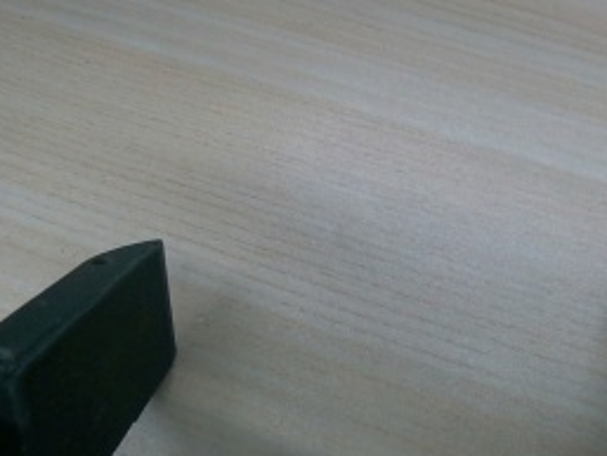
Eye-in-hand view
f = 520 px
Q1. distance camera the spot at pixel (x=518, y=256)
Give it in centimetres. Just the number.
A1. 7.0

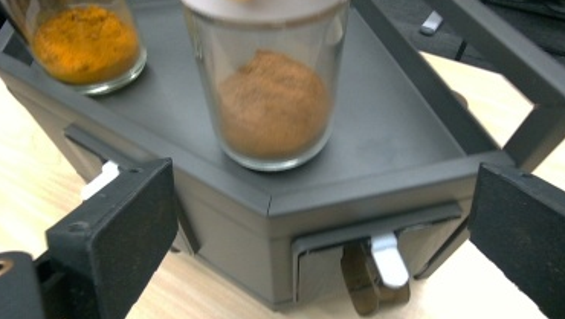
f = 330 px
Q2. distance camera the spot at pixel (x=443, y=69)
Give it in centimetres. Just the number.
A2. 41.0

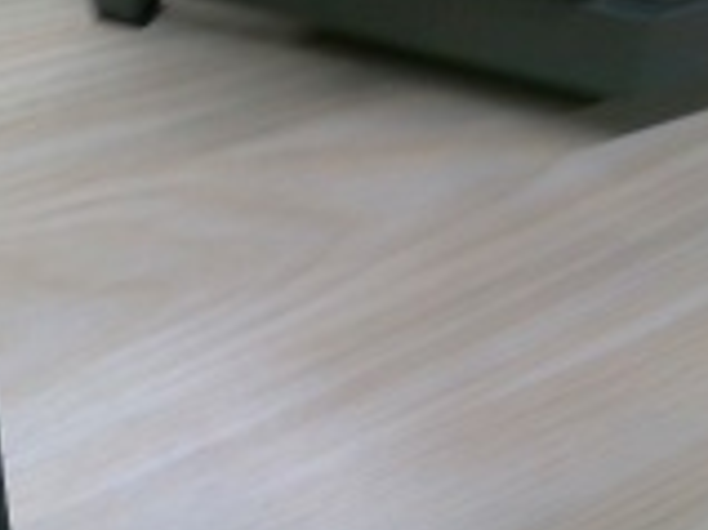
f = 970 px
Q3. distance camera the spot at pixel (x=82, y=171)
Give it in centimetres. Just the number.
A3. 15.3

